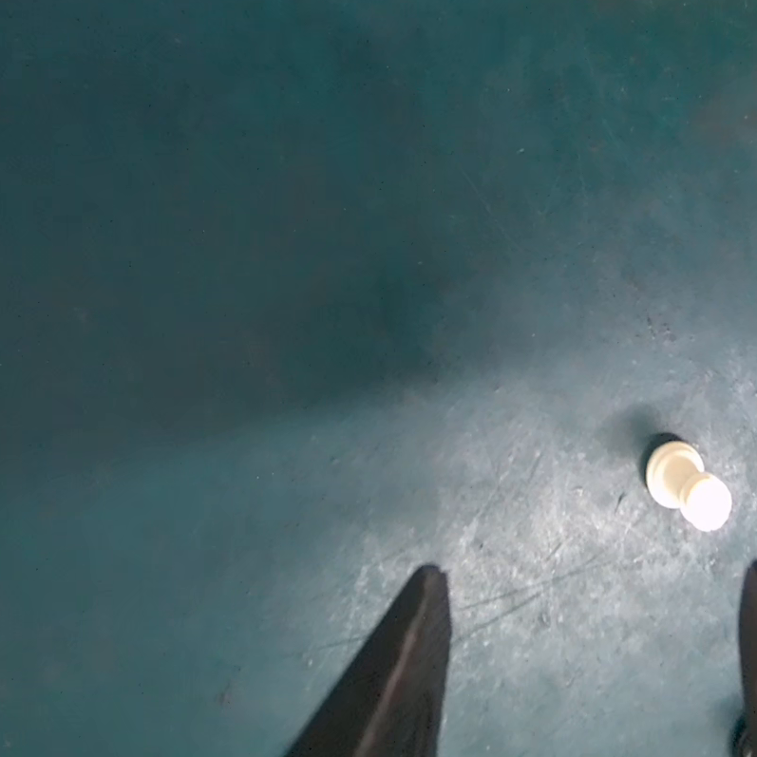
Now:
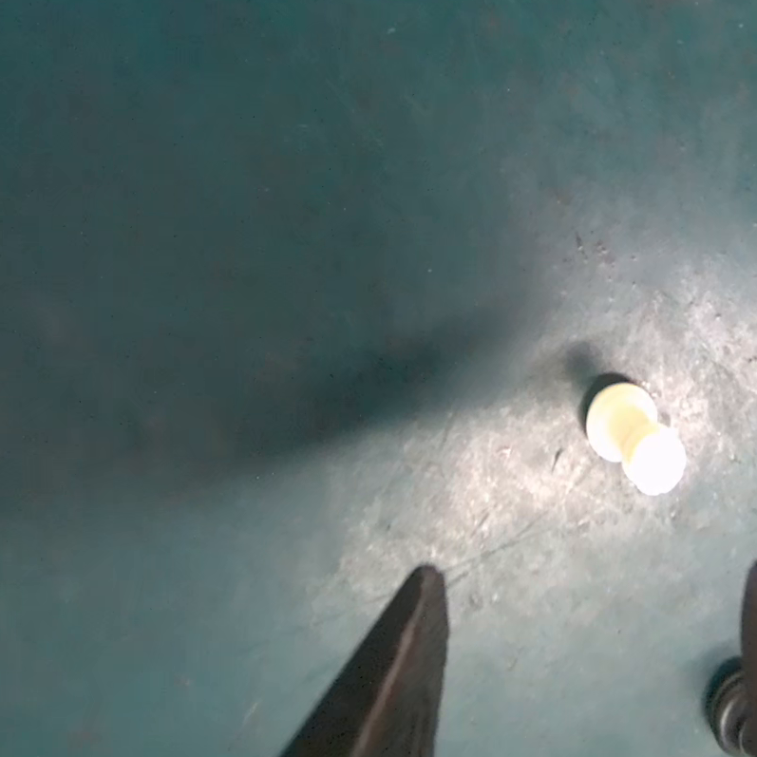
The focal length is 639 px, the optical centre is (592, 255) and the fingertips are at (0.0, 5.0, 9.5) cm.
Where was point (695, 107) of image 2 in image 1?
[746, 222]
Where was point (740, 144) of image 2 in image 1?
out of view
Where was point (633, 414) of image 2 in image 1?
[687, 466]
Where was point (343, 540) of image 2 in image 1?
[445, 553]
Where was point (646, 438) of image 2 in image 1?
[698, 485]
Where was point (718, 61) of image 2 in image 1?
out of view
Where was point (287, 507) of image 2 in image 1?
[404, 518]
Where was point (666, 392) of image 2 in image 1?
[711, 454]
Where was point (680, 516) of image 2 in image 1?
[718, 564]
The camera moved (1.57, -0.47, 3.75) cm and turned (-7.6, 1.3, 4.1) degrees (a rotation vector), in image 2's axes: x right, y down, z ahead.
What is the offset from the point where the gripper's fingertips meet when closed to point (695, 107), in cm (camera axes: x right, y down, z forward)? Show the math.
Match in image 1: (746, 222)
Lens distortion: small
Without the rotation = (746, 222) rotated by (7.6, -1.3, -4.1) degrees = (727, 126)
Parallax in x = 727 - 695 = 32 px
Pixels from centre = 727 - 592 = 135 px
Depth = (focal length * move right - pixels from centre * move ahead) / parallax = (639 * 1.57 - 135 * 3.75) / 32 = (1003.23 - 506.25) / 32 = 496.98 / 32 = 15.5 cm
Right of the camera ≈ 2.5 cm
Down from the camera ≈ -3.3 cm
From the fingertips = (right, down, depth) - fingertips = (2.5, -3.3, 15.5) - (0.0, 5.0, 9.5) = (2.5, -8.3, 6.0) cm
If I closed now, would that point be between the fingertips? no
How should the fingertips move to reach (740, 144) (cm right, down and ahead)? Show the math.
Match in image 1: out of view, so can't triangulate
Depth by eye ≈ 15.7 cm
Right of the camera ≈ 3.6 cm
Down from the camera ≈ -2.5 cm
From the fingertips = (right, down, depth) - fingertips = (3.6, -2.5, 15.7) - (0.0, 5.0, 9.5) = (3.6, -7.5, 6.2) cm
If I closed now, would that point be between the fingertips? no
